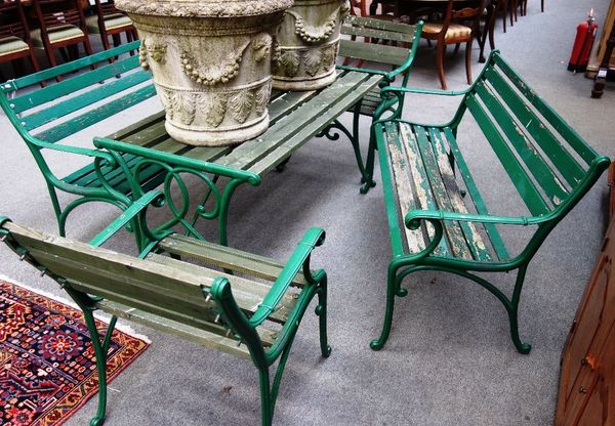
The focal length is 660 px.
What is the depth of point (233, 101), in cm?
231.5
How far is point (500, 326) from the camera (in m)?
2.372
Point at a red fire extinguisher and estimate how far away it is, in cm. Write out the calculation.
Location: (583, 44)
Edges: (575, 72), (592, 9)
Size in pixels = √((592 − 575)² + (72 − 9)²) = 65 px
Actual size ≈ 48.3 cm
Depth = focal length × actual size / size in pixels = 660 × 48.3 / 65 = 490.4 cm
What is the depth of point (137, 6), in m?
2.085
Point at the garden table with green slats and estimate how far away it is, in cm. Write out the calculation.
Location: (234, 159)
Edges: (131, 183), (381, 79)
Size in pixels = √((381 − 131)² + (183 − 79)²) = 271 px
Actual size ≈ 99.4 cm
Depth = focal length × actual size / size in pixels = 660 × 99.4 / 271 = 242.1 cm
